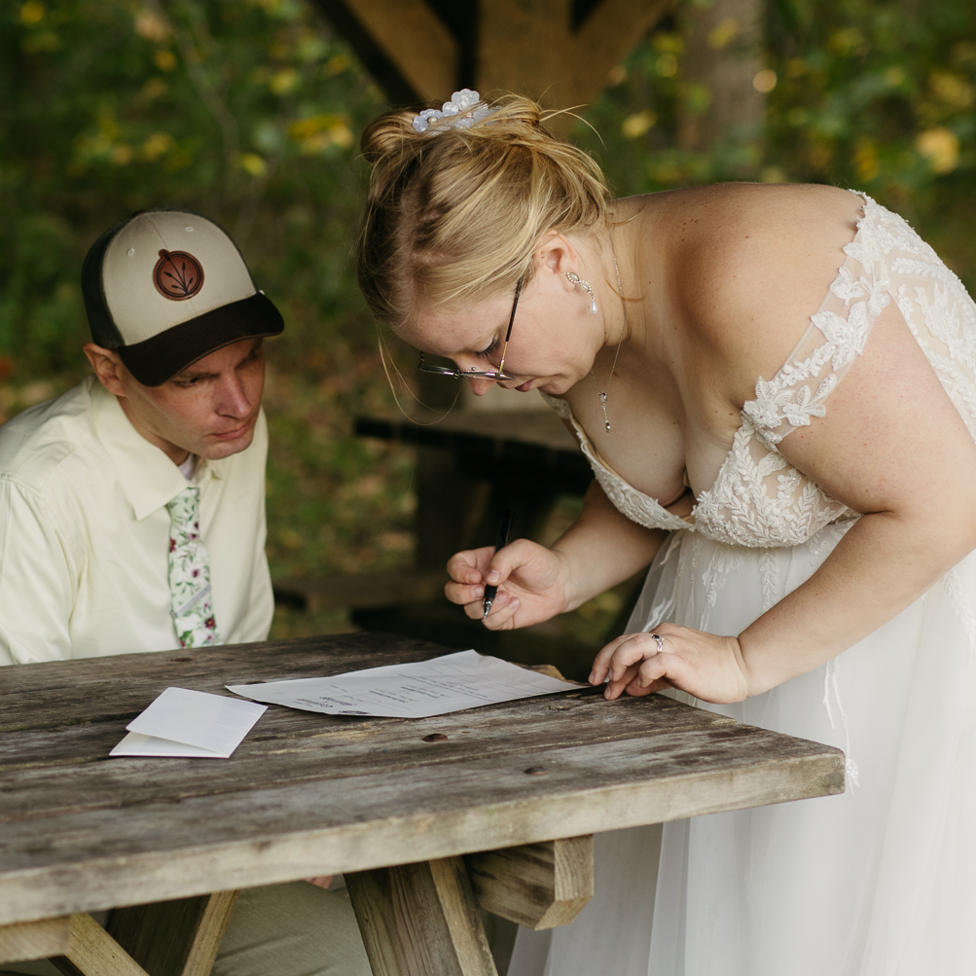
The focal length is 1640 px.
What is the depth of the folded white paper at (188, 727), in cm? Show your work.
Endpoints: (111, 754), (265, 708)
True span ≈ 18.0 cm
Apparent span = √((265 − 111)² + (754 − 708)²) = 161 px
Distance from the camera = focal length × true span ÷ apparent span = 1640 × 18.0 ÷ 161 = 183.4 cm
